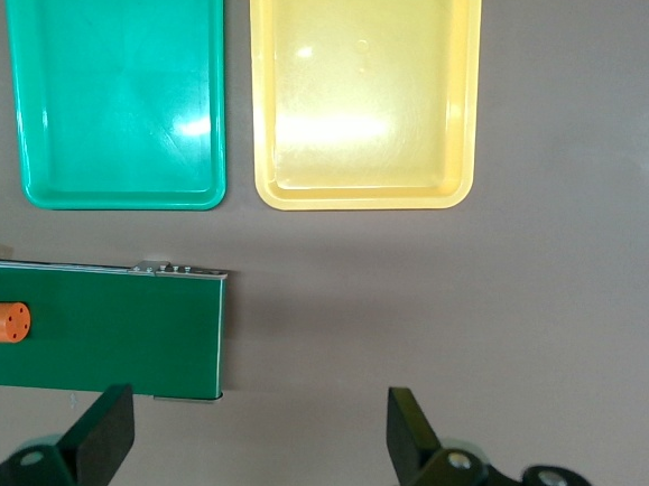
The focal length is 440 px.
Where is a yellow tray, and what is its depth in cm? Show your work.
Pixel: (365, 56)
Edge pixels: (253, 89), (476, 89)
Size in pixels = 476 − 253 = 223 px
Actual size ≈ 26.5 cm
Depth = focal length × actual size / size in pixels = 440 × 26.5 / 223 = 52.3 cm
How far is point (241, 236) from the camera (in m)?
0.562
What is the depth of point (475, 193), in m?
0.551
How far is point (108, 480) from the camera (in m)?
0.131
